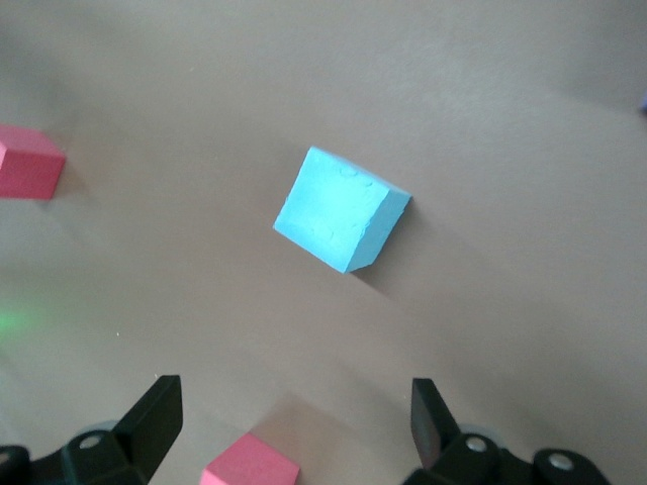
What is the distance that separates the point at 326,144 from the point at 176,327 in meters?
0.239

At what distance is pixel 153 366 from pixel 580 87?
445mm

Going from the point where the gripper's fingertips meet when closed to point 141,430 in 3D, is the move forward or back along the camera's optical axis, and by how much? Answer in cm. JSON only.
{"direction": "back", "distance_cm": 4.8}

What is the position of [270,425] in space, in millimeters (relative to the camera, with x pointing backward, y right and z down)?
(-351, -50, 164)

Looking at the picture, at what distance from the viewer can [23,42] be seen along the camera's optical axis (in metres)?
0.482

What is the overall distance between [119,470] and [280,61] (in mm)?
316

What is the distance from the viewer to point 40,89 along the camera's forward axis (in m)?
0.473

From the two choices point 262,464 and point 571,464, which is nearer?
point 571,464

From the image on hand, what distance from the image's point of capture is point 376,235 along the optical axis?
26.5 centimetres

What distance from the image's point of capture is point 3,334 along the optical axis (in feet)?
1.759

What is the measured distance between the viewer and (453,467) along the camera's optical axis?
9.5 centimetres

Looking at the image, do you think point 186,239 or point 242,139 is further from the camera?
point 186,239

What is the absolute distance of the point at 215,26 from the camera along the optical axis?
35.5 cm

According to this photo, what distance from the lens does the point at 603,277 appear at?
0.237 meters

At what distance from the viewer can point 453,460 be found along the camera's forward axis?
98mm

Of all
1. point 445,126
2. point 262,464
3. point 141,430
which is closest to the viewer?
point 141,430

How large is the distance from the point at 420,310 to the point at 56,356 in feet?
1.523

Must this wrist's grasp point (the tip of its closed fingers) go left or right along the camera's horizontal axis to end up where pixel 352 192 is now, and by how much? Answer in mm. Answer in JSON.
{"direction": "right", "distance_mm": 27}

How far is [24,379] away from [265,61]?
52.2 centimetres

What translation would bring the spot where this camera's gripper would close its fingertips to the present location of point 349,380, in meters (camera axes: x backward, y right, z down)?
(-0.152, 0.030, 0.050)

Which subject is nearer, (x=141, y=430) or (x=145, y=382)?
(x=141, y=430)

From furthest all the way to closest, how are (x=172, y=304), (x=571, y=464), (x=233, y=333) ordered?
1. (x=172, y=304)
2. (x=233, y=333)
3. (x=571, y=464)

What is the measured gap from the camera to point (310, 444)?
33.3cm

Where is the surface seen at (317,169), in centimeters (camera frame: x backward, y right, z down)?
(-25.0, -0.5, -4.8)

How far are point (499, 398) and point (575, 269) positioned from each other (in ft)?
0.329

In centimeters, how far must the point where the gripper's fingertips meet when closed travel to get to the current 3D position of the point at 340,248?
10.3

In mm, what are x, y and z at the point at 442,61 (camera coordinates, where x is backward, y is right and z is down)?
(-272, 81, -128)
